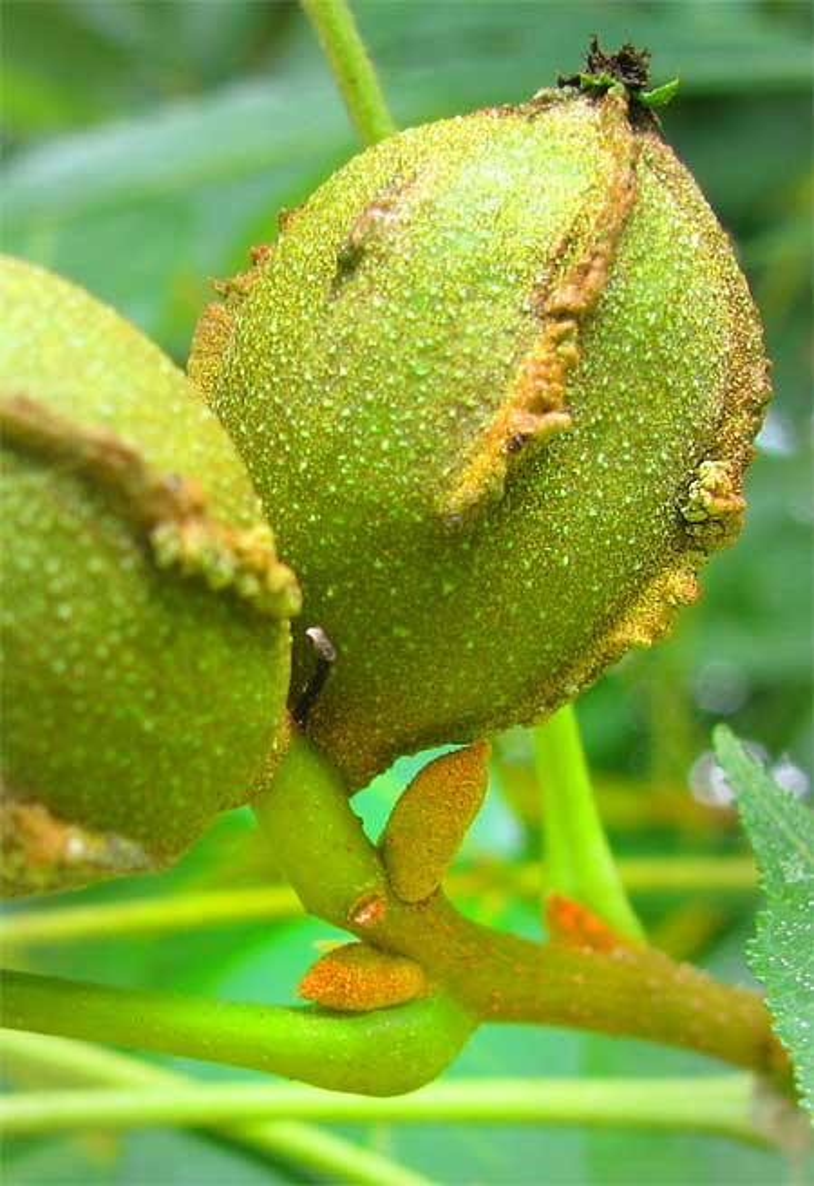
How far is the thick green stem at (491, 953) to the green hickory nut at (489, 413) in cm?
About 2.7 cm.
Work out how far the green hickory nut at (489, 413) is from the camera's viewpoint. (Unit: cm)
About 10.2 cm.
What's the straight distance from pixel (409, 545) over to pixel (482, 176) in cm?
About 1.6 cm.
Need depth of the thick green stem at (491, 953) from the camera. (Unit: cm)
About 11.5 cm.
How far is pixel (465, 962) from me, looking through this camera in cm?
About 11.3 cm.
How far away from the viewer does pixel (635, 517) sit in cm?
About 10.5 cm.
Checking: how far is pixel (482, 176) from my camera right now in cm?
About 10.5 cm.
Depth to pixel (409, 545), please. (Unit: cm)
About 10.3 cm.
